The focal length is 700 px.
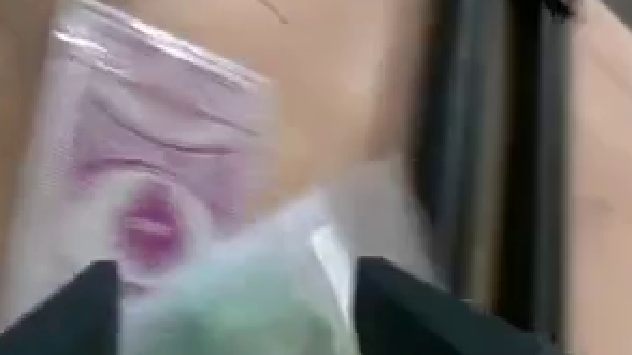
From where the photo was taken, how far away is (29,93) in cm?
18.3

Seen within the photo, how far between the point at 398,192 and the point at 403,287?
0.177 meters

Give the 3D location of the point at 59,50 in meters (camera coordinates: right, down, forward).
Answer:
(-0.075, -0.037, 0.194)

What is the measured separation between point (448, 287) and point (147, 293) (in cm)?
10.4

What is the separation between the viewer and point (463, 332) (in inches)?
3.24

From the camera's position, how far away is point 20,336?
2.85 inches

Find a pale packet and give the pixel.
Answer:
(263,347)

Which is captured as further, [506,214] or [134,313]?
[506,214]

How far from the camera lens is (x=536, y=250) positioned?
277mm

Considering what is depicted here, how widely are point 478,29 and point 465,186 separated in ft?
0.266

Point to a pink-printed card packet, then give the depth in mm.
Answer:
(136, 181), 198 mm

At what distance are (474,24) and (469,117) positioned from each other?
1.96 inches

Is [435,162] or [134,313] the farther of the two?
[435,162]

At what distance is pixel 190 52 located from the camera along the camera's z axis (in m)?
0.230

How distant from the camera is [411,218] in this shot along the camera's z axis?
0.862 feet

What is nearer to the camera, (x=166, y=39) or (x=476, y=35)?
(x=166, y=39)

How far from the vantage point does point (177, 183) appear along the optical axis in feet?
0.684

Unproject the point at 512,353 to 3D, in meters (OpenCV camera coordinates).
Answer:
(0.020, 0.018, 0.077)

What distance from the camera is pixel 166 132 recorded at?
0.696ft
